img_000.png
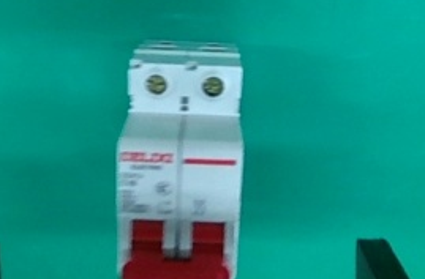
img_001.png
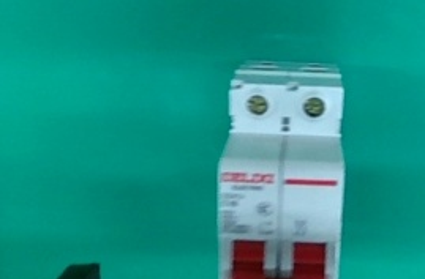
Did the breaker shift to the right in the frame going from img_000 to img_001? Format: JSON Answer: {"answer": "yes"}
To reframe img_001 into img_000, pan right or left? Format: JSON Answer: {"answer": "right"}
